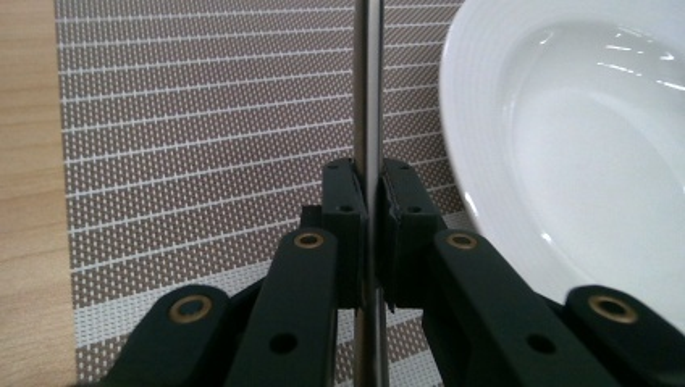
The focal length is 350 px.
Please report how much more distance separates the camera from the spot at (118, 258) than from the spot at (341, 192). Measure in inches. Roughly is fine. 1 inch
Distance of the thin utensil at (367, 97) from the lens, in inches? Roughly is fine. 3 inches
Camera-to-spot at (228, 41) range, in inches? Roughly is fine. 6 inches
